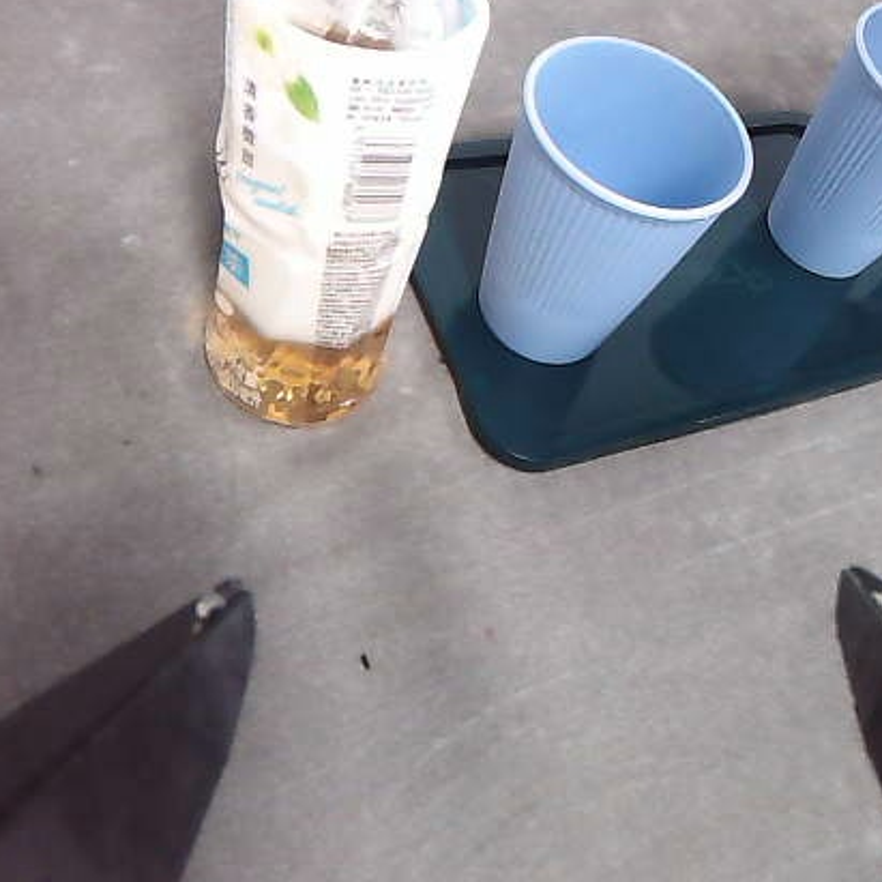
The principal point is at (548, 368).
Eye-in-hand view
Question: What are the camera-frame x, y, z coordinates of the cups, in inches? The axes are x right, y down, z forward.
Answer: (0.7, -2.1, 11.9)

